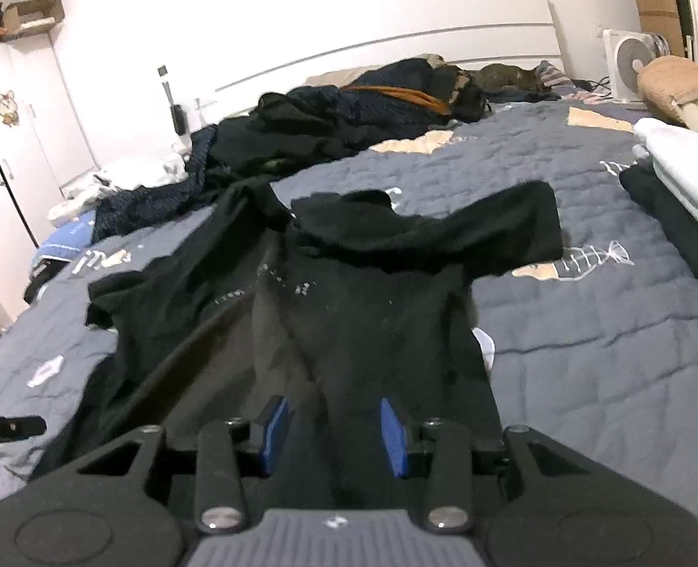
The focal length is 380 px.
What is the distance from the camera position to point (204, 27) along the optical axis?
1.631 metres

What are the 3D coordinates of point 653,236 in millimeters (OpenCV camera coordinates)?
(354, -62, 339)

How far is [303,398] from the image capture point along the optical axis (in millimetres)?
237

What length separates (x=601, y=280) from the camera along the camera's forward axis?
305mm

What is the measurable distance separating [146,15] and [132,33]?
0.154 meters

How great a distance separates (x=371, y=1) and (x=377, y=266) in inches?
66.73

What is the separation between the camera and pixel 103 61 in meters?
1.774

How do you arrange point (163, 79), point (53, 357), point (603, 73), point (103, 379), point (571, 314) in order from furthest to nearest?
point (163, 79) → point (603, 73) → point (53, 357) → point (103, 379) → point (571, 314)

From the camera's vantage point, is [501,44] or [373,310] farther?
[501,44]

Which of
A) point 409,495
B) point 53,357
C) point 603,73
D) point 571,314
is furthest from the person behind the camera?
point 603,73

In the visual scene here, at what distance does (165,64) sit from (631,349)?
240.8 centimetres

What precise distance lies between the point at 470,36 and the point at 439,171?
1.301 meters

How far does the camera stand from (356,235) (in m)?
0.395

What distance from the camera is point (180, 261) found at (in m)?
0.452

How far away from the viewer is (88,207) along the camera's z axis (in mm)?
1102

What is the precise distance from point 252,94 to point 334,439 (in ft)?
6.487

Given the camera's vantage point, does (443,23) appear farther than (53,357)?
Yes

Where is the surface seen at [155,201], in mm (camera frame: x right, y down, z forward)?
(-465, -207, 827)

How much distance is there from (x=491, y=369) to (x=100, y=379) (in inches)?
14.91

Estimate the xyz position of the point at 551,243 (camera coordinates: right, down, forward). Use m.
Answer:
(0.206, -0.044, 0.349)

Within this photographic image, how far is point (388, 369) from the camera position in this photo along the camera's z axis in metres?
0.248

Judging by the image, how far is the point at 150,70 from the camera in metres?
1.806

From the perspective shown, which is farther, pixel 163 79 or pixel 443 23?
pixel 163 79
